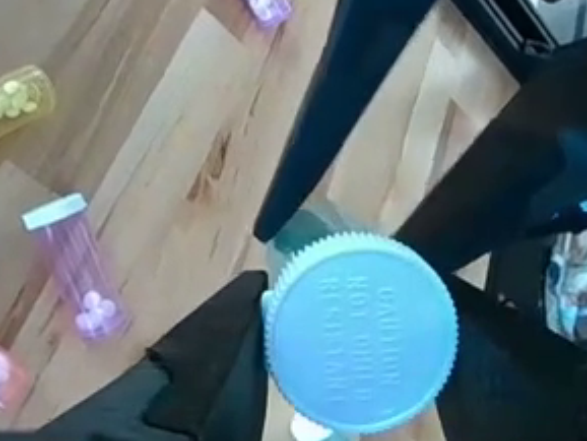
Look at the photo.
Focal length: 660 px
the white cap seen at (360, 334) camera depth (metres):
0.089
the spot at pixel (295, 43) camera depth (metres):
0.422
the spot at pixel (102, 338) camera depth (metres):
0.310
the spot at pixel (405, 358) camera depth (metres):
0.090
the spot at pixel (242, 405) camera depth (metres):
0.079
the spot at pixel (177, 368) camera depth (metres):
0.071
